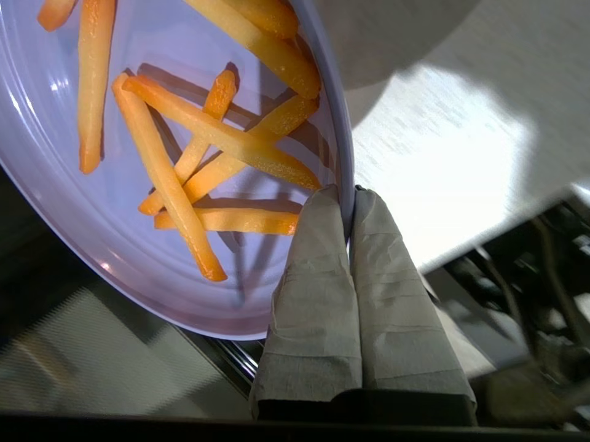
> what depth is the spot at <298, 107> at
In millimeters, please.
Approx. 126 millimeters.
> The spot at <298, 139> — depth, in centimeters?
Approx. 13.4 centimeters.
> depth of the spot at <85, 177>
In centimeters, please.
Approx. 19.9 centimeters.
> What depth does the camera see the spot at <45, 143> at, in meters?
Approx. 0.193 meters.
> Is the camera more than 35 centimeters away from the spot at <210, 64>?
No.
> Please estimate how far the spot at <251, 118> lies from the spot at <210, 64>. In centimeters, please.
Approx. 2.5 centimeters.
